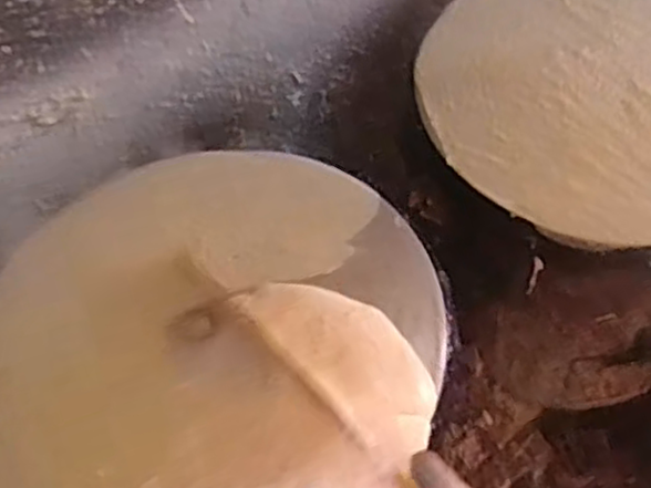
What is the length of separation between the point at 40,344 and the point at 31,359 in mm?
12

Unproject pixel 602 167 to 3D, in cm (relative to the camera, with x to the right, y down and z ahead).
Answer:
(25.9, -7.1, 72.4)

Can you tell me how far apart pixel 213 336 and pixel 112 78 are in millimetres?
345

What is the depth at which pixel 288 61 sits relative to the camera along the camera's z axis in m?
0.98

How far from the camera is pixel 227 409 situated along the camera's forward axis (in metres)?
0.66

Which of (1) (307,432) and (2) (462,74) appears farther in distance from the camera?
(2) (462,74)

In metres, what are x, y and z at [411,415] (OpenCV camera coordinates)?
(0.067, 0.129, 0.615)

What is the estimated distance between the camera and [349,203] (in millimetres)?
737

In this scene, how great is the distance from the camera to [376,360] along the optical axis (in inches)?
25.08

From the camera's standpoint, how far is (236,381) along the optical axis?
0.66m

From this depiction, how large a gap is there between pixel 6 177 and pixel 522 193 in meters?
0.54

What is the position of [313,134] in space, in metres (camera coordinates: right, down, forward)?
(-0.012, -0.149, 1.088)

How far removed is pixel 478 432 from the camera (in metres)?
1.02

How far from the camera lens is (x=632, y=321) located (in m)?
0.83

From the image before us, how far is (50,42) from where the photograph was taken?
80.1 cm

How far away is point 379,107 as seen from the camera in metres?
1.11

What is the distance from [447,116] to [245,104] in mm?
306

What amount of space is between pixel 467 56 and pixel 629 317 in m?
0.32

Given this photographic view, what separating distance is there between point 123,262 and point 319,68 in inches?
17.28
